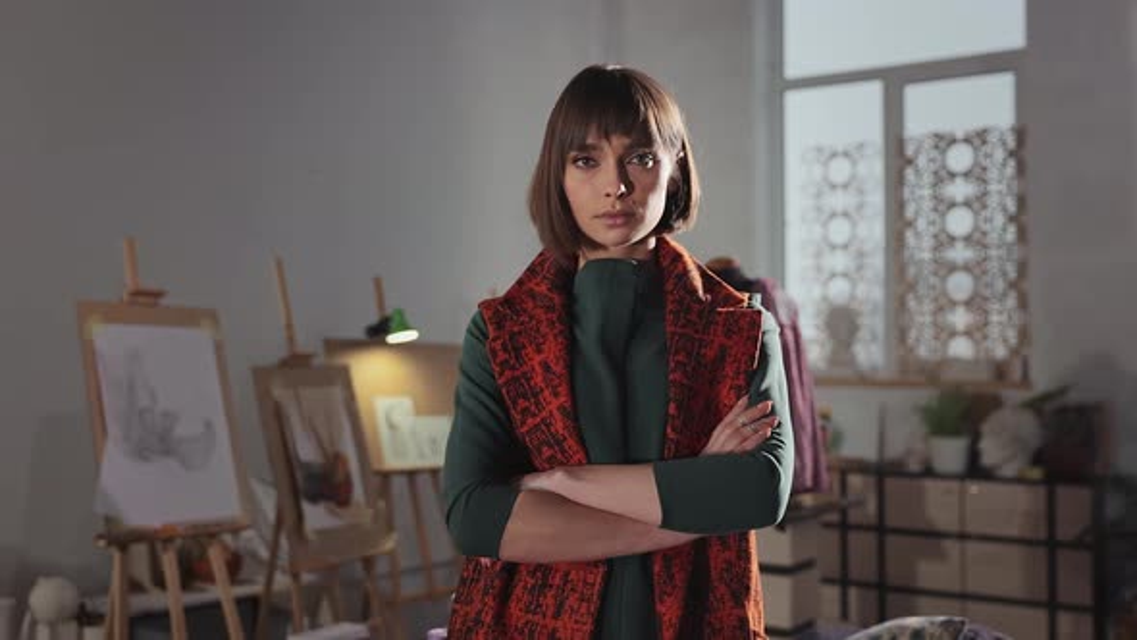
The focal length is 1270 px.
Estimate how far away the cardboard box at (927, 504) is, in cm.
555.5
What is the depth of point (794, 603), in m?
4.46
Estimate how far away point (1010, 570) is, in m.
5.37
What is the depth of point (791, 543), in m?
4.48
